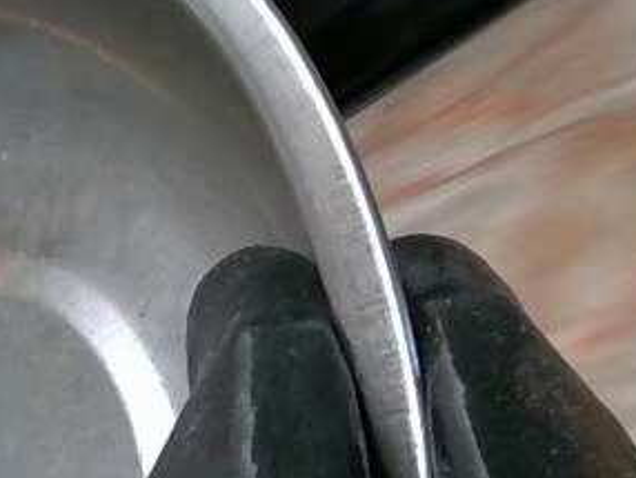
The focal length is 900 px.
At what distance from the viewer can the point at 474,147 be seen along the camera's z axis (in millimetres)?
714

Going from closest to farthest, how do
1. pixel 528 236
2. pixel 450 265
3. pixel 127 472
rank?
pixel 450 265 → pixel 127 472 → pixel 528 236

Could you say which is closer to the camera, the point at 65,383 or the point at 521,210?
the point at 65,383

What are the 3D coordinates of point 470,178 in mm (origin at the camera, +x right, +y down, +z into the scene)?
(109, -42, 657)

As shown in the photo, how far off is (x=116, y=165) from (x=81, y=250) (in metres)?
0.015

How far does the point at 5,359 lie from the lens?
0.465 ft

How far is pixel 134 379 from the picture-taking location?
12.4 centimetres

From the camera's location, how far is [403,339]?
7.0 centimetres

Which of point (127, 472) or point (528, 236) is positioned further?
point (528, 236)

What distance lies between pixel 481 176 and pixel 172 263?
0.541 meters

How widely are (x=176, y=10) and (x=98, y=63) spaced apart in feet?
0.119

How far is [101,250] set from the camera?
0.442 feet

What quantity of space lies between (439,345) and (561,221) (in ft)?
1.518

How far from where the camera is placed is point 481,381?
0.067 m

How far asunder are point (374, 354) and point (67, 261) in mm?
82

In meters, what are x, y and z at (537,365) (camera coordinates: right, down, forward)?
(0.017, 0.010, 0.070)

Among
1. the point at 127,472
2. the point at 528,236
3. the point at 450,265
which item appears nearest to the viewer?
the point at 450,265

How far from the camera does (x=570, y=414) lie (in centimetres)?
6.5

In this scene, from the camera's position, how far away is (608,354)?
37.3 cm

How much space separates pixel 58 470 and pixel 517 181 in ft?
1.666

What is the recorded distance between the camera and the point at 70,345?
0.133m

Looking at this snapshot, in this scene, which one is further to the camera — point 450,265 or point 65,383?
point 65,383

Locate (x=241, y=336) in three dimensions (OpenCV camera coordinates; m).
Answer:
(-0.006, 0.008, 0.069)
